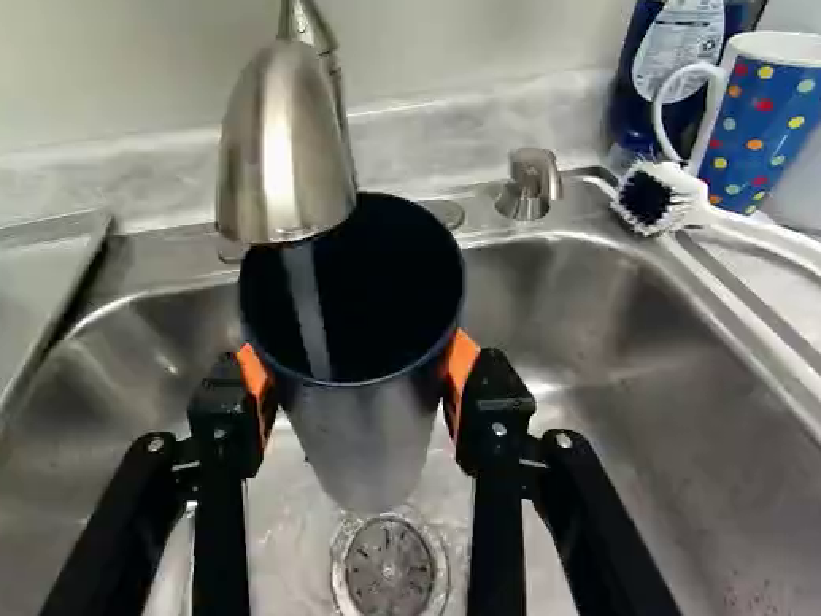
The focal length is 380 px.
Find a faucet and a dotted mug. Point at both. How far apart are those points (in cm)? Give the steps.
Faucet: at (540, 164), depth ≈ 34.0 cm
Dotted mug: at (777, 83), depth ≈ 27.1 cm
Gap in the image plane ≈ 15.4 cm
Depth gap = 34.0 - 27.1 = 6.9 cm
Total distance = √(gap in the image plane² + depth gap²) = √(15.4² + 6.9²) = 16.9 cm
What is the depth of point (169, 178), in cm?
43.0
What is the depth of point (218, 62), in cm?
38.3
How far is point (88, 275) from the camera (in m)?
0.399
